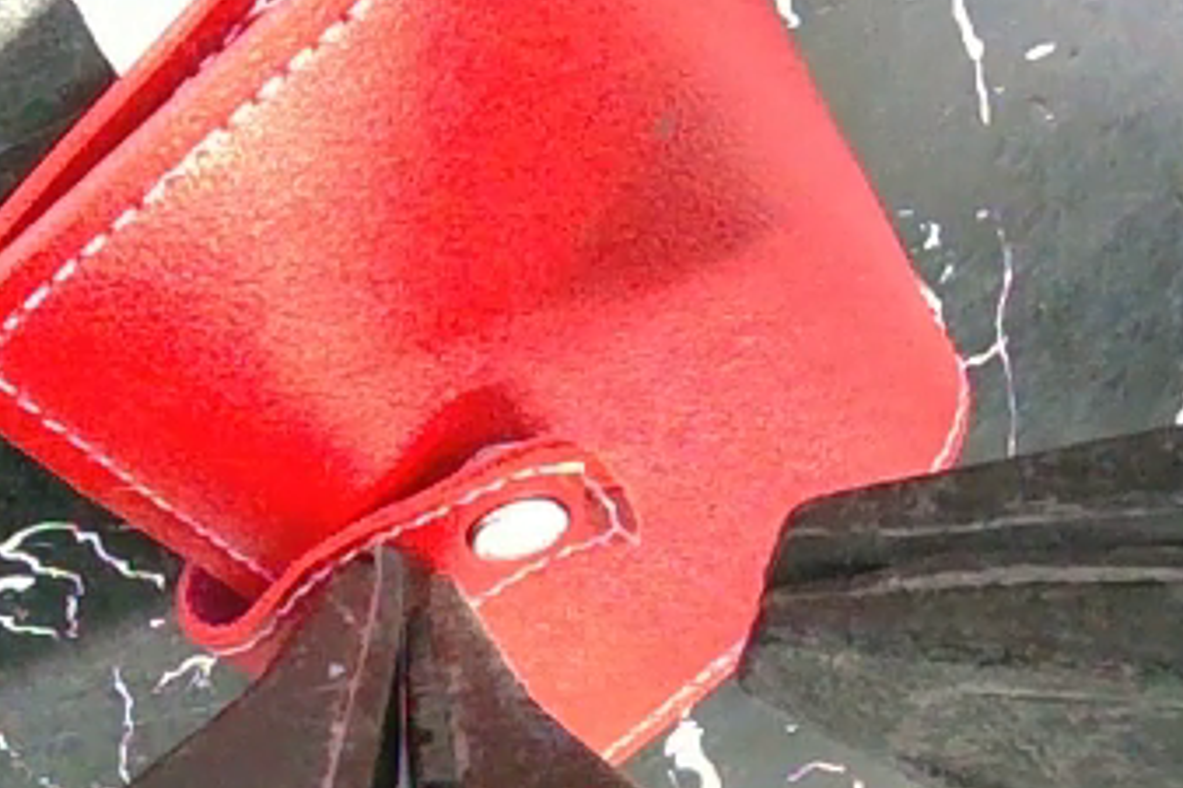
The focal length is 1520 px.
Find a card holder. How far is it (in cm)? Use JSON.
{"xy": [439, 285], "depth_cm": 13.1}
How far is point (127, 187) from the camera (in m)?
0.12
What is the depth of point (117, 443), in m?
0.13
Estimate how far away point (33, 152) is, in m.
0.13
